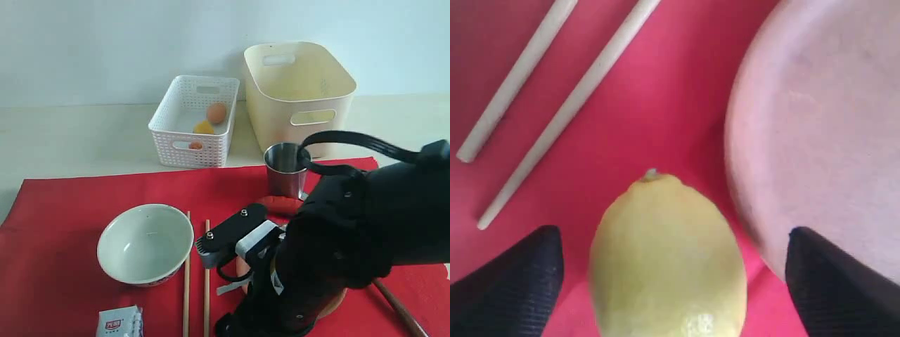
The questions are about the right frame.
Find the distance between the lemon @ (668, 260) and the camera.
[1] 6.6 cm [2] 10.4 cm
[2]
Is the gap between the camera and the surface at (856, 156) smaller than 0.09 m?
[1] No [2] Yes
[1]
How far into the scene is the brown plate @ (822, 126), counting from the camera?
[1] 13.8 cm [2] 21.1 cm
[1]
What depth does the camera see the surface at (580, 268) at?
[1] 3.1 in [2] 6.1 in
[2]
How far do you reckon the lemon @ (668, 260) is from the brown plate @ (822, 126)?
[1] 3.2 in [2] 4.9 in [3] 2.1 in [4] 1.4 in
[1]
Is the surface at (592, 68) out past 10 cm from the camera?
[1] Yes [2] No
[1]
